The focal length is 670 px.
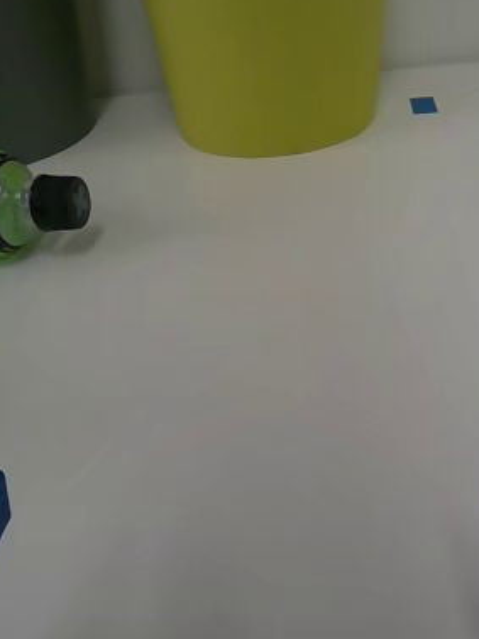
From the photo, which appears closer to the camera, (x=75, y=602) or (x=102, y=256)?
(x=75, y=602)

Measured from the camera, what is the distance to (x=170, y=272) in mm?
359

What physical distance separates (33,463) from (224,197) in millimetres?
225

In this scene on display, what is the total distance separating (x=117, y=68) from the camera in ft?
2.028

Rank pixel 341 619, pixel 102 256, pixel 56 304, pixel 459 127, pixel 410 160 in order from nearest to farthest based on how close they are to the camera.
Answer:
pixel 341 619, pixel 56 304, pixel 102 256, pixel 410 160, pixel 459 127

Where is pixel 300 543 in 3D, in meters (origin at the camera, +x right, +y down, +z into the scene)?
(0.020, 0.072, 0.216)

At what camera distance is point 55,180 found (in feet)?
1.202

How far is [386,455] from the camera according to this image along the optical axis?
24.0cm

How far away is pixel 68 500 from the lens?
24.2 centimetres

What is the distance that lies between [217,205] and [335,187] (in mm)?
76

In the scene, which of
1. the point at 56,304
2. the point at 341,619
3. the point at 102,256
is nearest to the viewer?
the point at 341,619

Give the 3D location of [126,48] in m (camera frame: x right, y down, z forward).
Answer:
(-0.105, -0.251, 0.604)

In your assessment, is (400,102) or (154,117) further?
(154,117)

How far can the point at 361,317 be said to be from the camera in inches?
12.05

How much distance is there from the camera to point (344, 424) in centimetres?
25.5

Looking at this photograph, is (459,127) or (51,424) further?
(459,127)

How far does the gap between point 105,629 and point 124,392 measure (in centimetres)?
10.4

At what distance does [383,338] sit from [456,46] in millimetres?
411

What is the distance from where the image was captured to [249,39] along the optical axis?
1.365ft

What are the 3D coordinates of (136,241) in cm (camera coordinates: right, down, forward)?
(-6.1, -4.6, 39.2)

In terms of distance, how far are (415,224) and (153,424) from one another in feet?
0.632

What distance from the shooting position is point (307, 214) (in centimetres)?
39.4

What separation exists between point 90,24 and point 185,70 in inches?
7.72
